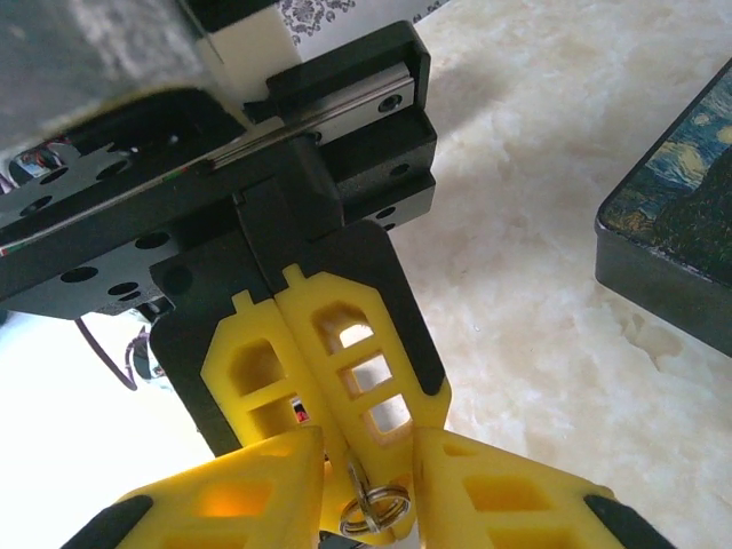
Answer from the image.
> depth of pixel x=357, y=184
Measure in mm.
117 millimeters.
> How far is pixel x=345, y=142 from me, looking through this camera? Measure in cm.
11.3 centimeters.
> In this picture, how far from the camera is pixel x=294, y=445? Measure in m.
0.080 meters.
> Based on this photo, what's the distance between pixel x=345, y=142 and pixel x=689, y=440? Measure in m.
0.314 meters.
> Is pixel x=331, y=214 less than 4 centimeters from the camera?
No.
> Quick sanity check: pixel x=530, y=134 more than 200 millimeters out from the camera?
Yes.
